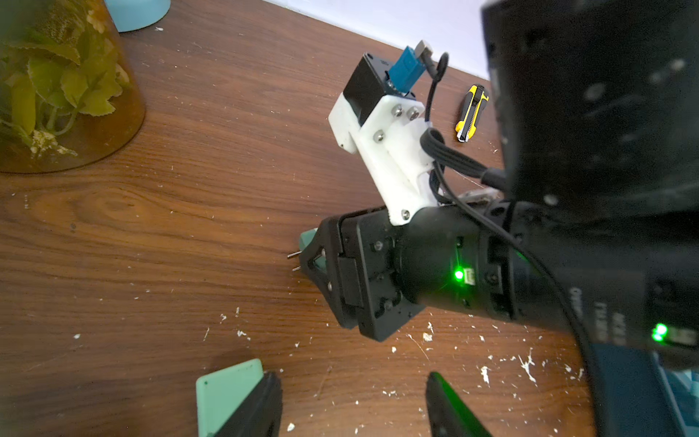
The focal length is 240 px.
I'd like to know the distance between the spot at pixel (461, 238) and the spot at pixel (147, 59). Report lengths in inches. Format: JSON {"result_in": 14.8}
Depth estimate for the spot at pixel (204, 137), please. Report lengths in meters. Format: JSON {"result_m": 0.260}
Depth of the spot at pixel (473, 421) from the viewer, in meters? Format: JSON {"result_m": 0.068}
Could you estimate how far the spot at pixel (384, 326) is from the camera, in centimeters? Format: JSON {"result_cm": 13.7}
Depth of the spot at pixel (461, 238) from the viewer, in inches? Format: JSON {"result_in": 4.5}
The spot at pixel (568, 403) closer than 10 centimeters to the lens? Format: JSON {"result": false}
